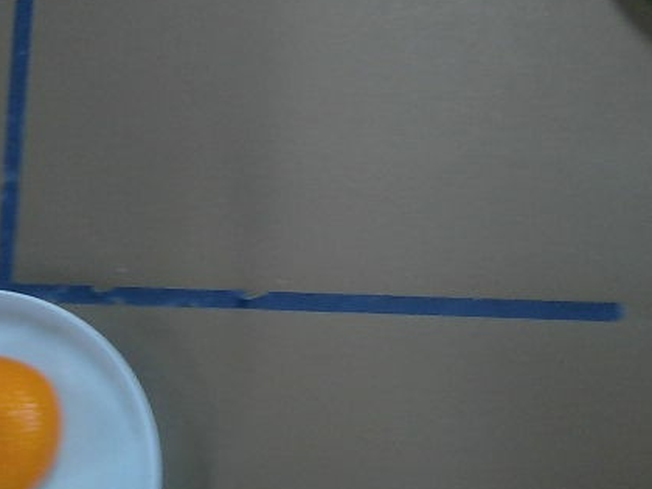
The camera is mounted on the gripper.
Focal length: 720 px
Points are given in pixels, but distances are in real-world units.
[request] Between point <301, 478> and point <117, 179>, how far is it?
[reply] 7.3 in
[request] Estimate how far from the lens point <564, 137> is.
[reply] 15.7 in
[request] What distance is point <272, 286> from the camera at?
[reply] 14.9 in
[request] Less than 20 in between the lens and point <553, 294>?
[reply] Yep
[request] What's the depth to point <337, 432>?
[reply] 14.6 in
